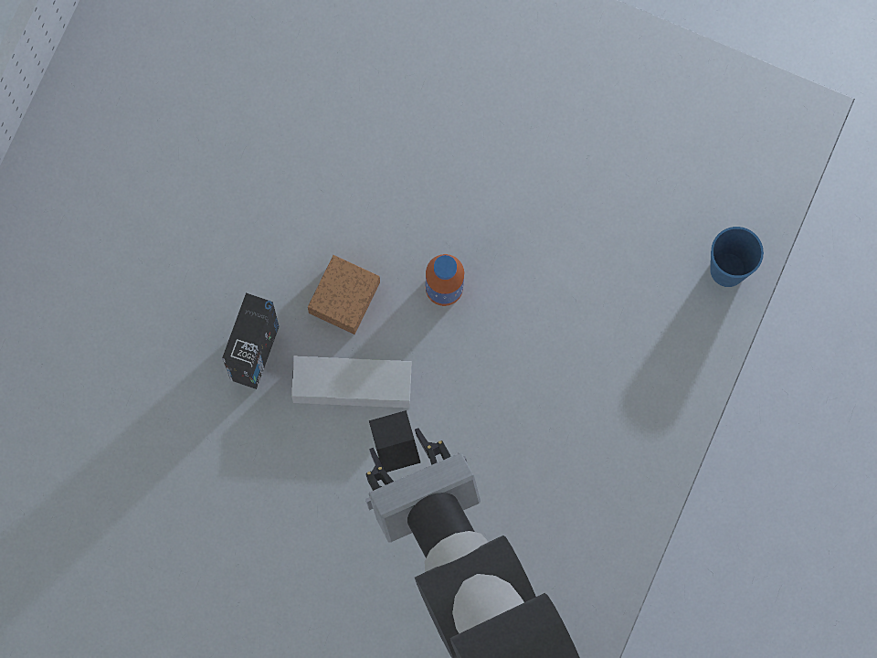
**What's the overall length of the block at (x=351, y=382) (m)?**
0.16 m

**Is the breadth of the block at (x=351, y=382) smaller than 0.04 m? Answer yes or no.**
No

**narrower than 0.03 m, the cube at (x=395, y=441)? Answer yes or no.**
No

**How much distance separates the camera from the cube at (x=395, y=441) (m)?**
3.37 m

